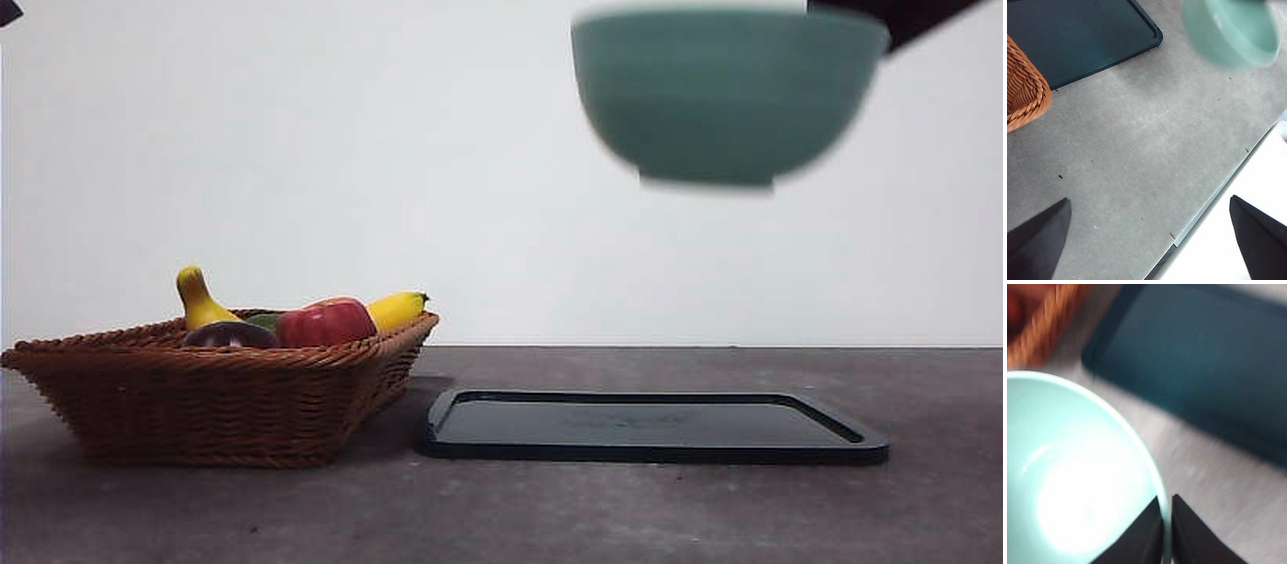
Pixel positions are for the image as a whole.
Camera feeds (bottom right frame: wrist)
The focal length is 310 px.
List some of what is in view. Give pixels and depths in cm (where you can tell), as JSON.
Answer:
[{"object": "teal bowl", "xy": [1030, 486], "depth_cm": 17.3}, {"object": "basket", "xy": [1023, 329]}, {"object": "flat dark tray", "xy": [1229, 369], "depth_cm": 30.7}]

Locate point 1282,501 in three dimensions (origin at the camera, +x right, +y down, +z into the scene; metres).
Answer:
(0.119, 0.068, 0.265)

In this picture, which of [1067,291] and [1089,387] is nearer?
[1067,291]

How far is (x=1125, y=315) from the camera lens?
35.3cm

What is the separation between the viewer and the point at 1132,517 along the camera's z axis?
0.508ft

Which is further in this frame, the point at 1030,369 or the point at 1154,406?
the point at 1030,369

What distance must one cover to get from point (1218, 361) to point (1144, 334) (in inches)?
3.44

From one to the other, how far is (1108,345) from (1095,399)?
24.2 centimetres

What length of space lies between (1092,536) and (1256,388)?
0.687 ft

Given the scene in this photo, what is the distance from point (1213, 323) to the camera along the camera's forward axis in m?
0.326

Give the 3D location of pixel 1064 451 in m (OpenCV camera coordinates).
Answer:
(-0.044, 0.015, 0.169)

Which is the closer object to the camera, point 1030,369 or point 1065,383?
point 1065,383

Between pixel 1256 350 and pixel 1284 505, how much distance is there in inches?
5.98

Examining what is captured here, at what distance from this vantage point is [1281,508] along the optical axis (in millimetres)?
263

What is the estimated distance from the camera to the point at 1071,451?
167 mm

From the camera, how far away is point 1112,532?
16.1cm

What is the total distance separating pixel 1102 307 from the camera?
1.200 ft

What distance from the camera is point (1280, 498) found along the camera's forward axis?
26.6 centimetres
